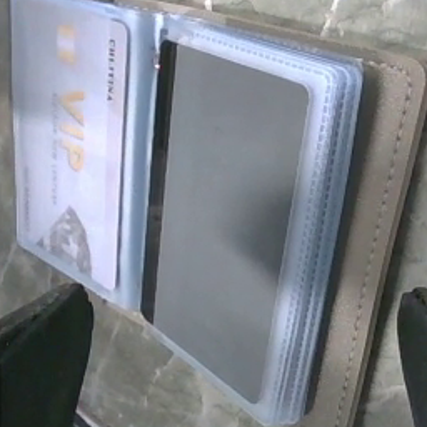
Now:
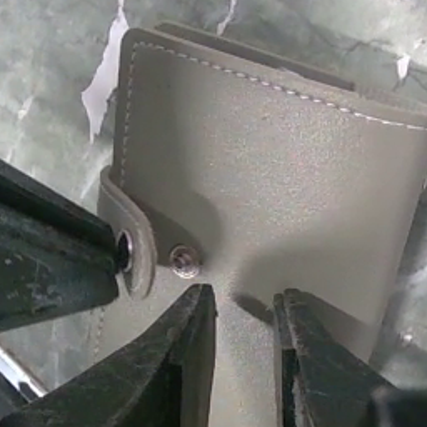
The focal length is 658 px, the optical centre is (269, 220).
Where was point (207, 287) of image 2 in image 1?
moved
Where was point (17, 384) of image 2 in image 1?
hidden
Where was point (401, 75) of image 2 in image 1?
[209, 13]
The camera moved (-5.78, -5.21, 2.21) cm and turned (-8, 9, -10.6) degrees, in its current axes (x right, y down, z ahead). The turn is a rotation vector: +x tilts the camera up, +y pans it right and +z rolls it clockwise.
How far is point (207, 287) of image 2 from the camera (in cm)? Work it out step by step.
Same point in image 1: it moved, so can't triangulate
Depth by eye ≈ 15.1 cm
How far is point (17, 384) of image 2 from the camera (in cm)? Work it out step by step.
Same point in image 1: hidden, so can't triangulate
Depth by eye ≈ 25.5 cm
